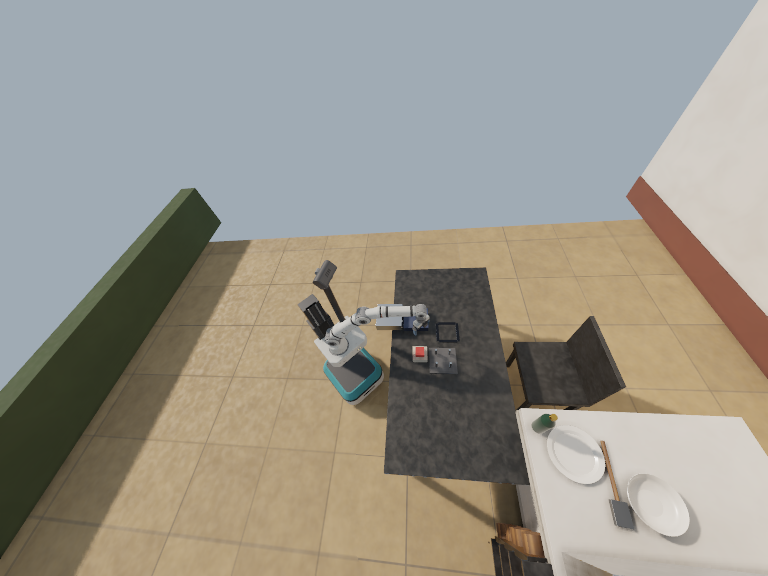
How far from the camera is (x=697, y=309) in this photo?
2.770 metres

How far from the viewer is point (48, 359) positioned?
2593 millimetres

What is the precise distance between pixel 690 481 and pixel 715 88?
3.722 meters

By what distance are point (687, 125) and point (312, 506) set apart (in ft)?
17.698

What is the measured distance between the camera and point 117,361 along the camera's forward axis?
10.376 feet

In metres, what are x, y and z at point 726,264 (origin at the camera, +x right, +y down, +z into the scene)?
(3.348, -0.230, 2.638)

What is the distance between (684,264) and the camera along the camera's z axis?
304.2cm

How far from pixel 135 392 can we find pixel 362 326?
8.691 ft

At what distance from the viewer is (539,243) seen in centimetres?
357.9

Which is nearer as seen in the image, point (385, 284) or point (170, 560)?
point (170, 560)

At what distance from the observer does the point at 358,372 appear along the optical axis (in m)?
2.558

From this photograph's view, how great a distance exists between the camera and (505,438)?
1.689 meters

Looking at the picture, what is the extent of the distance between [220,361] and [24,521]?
1937 millimetres

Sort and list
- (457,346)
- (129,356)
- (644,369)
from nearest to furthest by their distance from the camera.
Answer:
(457,346), (644,369), (129,356)

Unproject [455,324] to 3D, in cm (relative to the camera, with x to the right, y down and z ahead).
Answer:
(58.3, 29.8, 220.2)

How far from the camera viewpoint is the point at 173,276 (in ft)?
12.775

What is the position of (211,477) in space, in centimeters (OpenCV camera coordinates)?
(-155.2, 170.5, 242.8)

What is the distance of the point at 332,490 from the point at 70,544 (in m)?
2.250

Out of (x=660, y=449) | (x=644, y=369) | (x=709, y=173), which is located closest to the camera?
(x=660, y=449)

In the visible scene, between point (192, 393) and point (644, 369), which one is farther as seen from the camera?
point (192, 393)

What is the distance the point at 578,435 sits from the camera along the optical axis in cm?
149.3

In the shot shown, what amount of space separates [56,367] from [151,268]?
140.6cm

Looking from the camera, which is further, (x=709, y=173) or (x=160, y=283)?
(x=160, y=283)
